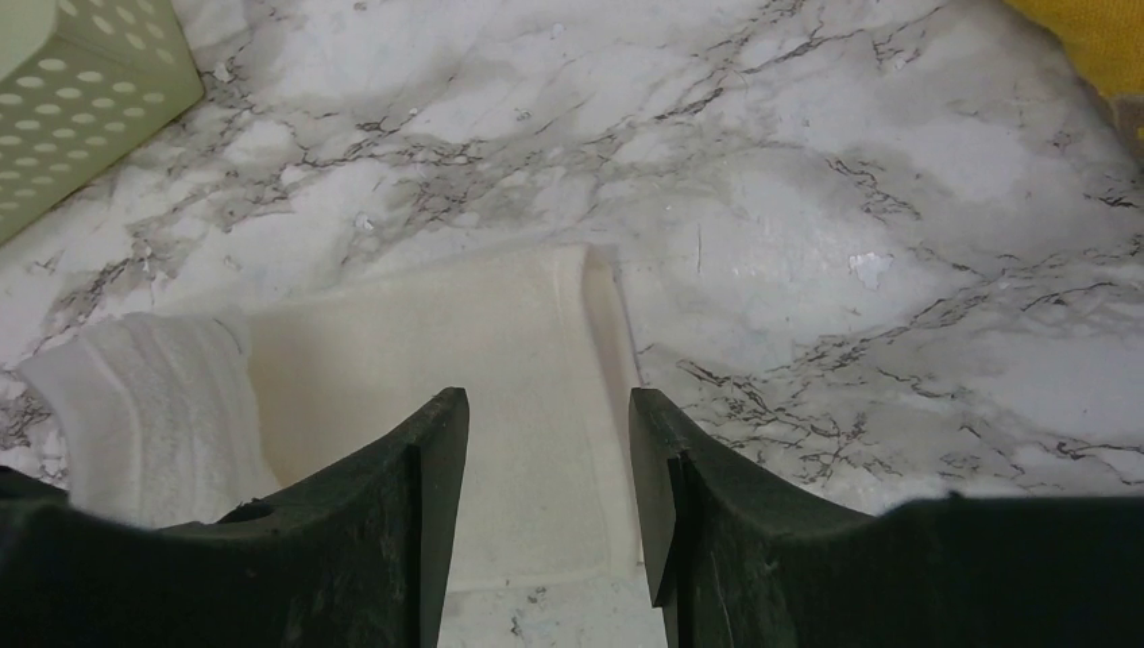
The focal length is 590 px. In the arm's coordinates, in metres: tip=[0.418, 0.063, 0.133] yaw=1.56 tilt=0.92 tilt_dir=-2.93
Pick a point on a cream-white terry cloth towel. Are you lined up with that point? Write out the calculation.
Cream-white terry cloth towel: pixel (502, 324)
Where the gripper would land if it went straight down: (632, 371)
Error right in the image ≈ -0.061 m
Error up in the image ≈ 0.021 m
Image right, in the arm's axes = (cos(yaw), sin(yaw)) = (cos(1.56), sin(1.56)) = (0.011, 1.000)
Image up, in the arm's axes = (-sin(yaw), cos(yaw)) = (-1.000, 0.011)
Move = error right × image right + error up × image up = -0.061 × (0.011, 1.000) + 0.021 × (-1.000, 0.011) = (-0.022, -0.061) m
Target = tip + move = (0.418, 0.063) + (-0.022, -0.061) = (0.396, 0.002) m
Length of the move = √((-0.022)² + (-0.061)²) = 0.065 m
Lined up (within 0.02 m)? 0.065 ≥ 0.02, so no
